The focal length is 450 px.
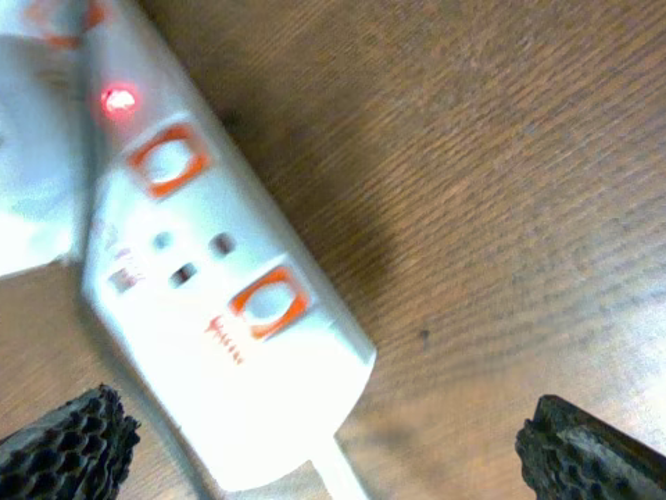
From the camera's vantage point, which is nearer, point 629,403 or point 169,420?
point 629,403

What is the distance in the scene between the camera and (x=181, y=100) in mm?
140

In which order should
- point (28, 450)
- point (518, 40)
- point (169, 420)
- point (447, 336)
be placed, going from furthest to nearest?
point (169, 420), point (447, 336), point (518, 40), point (28, 450)

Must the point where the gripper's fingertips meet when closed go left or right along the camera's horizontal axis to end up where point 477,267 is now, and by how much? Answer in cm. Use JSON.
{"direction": "right", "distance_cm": 4.6}

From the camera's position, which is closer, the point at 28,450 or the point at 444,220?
the point at 28,450

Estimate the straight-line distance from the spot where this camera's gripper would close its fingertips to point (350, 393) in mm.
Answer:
48

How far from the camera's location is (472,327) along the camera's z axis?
0.479 ft

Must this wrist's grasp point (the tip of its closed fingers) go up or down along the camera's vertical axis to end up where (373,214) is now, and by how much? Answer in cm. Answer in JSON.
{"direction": "up", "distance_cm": 4.6}

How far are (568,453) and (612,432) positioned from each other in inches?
0.43

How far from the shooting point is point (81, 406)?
0.271 feet

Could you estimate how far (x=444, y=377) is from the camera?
151 millimetres

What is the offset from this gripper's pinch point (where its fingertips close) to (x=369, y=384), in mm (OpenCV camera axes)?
(14, 12, 63)

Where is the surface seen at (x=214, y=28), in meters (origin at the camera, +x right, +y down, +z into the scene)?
(-0.040, -0.074, 0.149)

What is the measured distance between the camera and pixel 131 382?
186 millimetres

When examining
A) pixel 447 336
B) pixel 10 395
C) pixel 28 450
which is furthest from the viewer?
pixel 10 395

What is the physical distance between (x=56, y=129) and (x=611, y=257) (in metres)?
0.157

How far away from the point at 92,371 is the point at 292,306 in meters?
0.109

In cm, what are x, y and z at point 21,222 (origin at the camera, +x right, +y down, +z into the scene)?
(-8.2, -0.7, 11.8)

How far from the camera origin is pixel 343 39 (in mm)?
139

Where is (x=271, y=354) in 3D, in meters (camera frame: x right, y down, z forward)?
(-0.019, 0.032, 0.137)

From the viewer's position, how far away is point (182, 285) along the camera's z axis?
139mm

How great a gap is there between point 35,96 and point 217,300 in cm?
7.2

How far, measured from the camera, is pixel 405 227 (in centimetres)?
14.5

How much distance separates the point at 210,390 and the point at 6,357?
12.2 centimetres

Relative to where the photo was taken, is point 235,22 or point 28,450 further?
point 235,22

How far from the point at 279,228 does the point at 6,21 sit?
108mm

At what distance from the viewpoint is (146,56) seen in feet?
0.452
